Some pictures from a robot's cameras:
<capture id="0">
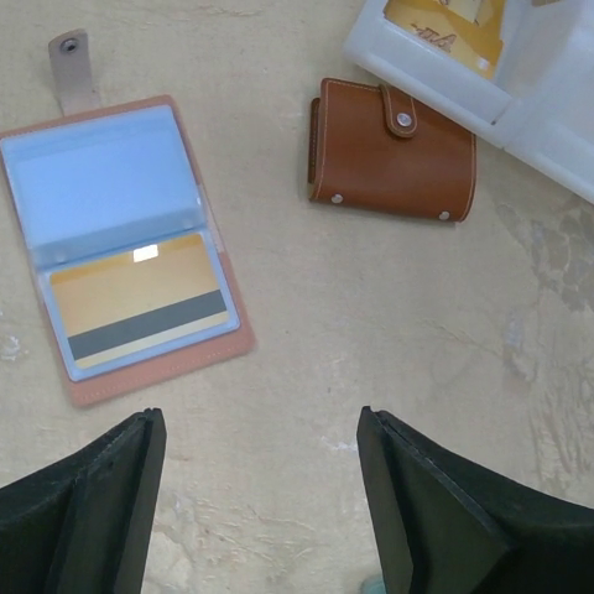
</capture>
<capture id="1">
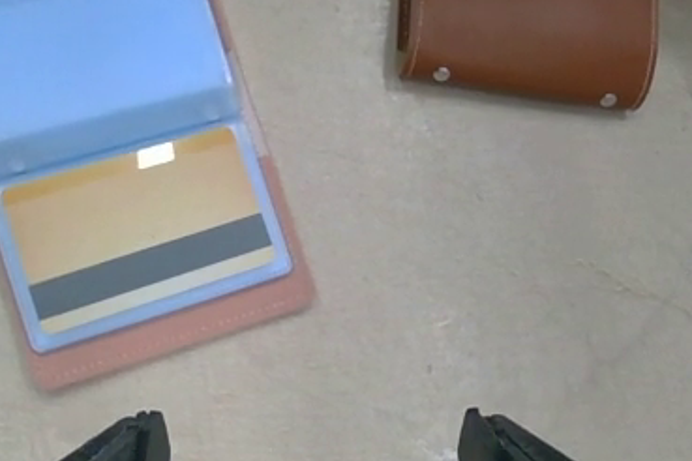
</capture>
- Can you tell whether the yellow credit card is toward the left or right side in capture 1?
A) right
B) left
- B) left
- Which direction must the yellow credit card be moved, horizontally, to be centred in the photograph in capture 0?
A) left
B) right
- B) right
